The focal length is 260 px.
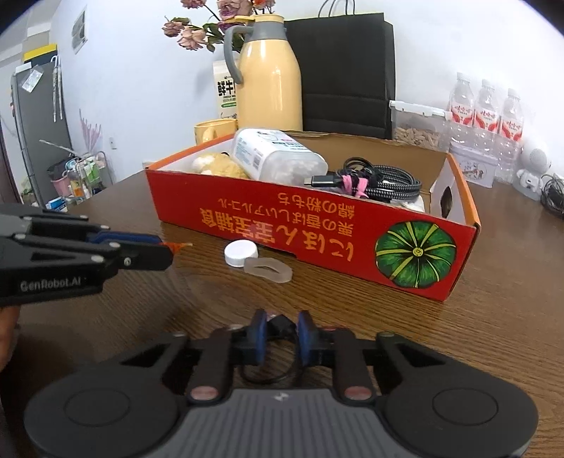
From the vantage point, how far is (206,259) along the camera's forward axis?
23.8 cm

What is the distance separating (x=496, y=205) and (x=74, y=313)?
0.583 meters

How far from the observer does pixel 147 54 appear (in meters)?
0.807

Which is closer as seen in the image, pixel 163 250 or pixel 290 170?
pixel 163 250

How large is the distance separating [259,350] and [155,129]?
1272 mm

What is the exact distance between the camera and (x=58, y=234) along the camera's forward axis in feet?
0.444

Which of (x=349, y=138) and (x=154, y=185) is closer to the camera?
(x=154, y=185)

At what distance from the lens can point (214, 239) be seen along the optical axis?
26.2cm

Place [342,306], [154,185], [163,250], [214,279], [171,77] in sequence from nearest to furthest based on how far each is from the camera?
[163,250], [342,306], [214,279], [154,185], [171,77]

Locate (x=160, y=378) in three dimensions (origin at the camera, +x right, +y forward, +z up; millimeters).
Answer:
(-32, 58, -33)

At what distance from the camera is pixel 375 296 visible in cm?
19.0

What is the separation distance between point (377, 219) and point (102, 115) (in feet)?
6.127

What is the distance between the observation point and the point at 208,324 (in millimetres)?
176

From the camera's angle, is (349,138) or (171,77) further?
(171,77)

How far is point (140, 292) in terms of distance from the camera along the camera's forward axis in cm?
20.3

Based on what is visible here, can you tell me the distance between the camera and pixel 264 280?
211 mm

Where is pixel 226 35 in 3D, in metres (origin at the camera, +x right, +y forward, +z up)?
(-0.103, 0.350, 0.402)

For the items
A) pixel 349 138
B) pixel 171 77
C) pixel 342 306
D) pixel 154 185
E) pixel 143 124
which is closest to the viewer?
pixel 342 306

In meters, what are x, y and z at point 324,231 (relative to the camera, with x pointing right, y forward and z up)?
(0.031, 0.194, 0.017)

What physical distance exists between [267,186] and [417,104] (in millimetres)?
536

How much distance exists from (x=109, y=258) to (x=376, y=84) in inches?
21.16

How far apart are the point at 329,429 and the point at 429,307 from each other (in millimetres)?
168

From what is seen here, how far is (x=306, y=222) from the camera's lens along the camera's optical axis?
7.78 inches
